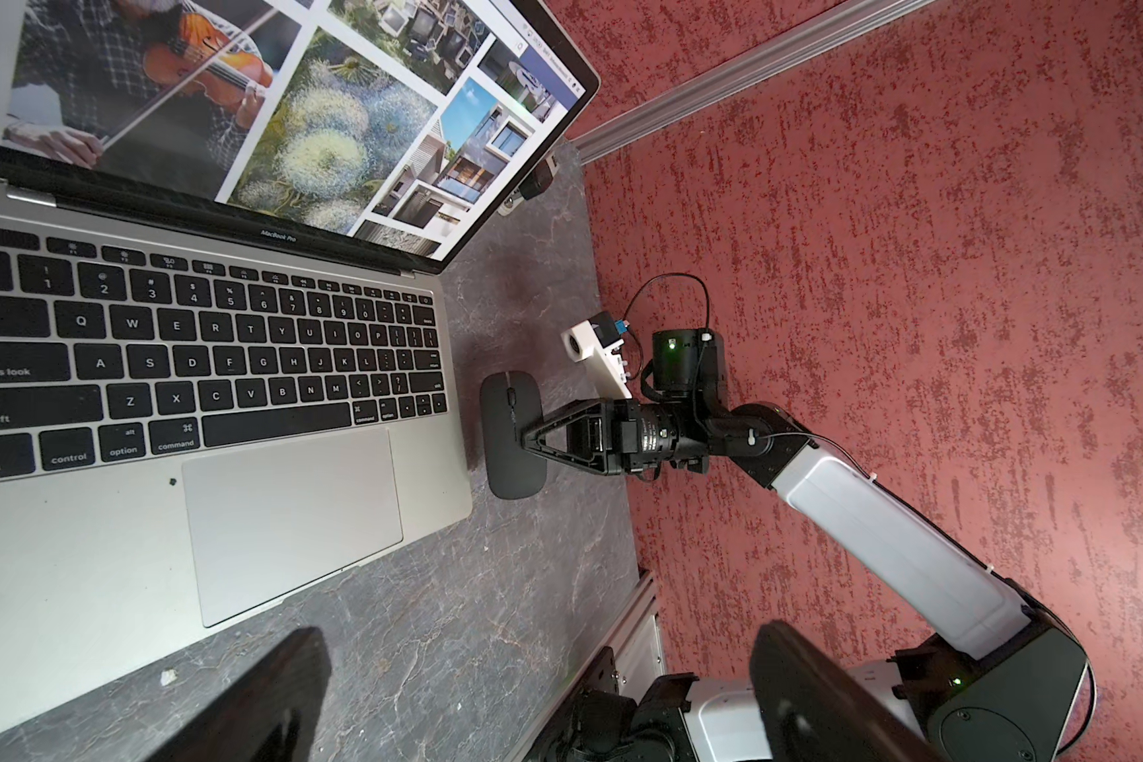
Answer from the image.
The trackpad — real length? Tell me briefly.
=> Probably 13.1 cm.
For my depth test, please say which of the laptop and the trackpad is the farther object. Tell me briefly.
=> The trackpad, it's more distant.
